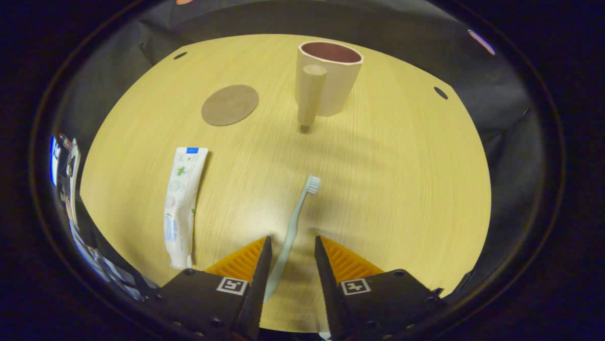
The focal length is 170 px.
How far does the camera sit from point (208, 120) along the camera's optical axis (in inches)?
7.51

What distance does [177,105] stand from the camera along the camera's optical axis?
0.199 metres

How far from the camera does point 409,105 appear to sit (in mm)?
236

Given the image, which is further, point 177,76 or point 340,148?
point 177,76

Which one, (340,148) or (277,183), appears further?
(340,148)

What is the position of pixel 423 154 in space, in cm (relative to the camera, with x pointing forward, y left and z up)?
(19.8, -18.4, 2.6)

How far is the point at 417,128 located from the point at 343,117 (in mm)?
136

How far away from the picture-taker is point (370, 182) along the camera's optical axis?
0.177 metres

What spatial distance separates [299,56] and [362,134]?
13.5 centimetres

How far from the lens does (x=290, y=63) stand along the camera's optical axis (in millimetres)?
252

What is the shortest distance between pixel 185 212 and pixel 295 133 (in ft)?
0.530

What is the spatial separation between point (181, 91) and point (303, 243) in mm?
349

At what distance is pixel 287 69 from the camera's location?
9.55 inches

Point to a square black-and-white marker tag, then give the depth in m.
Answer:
(230, 285), 0.058 m

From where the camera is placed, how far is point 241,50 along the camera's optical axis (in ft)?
0.890

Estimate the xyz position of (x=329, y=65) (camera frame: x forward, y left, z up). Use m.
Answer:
(0.128, -0.027, 0.115)

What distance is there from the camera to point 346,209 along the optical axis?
16.5cm

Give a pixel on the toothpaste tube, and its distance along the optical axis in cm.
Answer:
(180,205), 12.5 cm

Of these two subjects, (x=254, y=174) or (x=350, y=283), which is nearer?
(x=350, y=283)
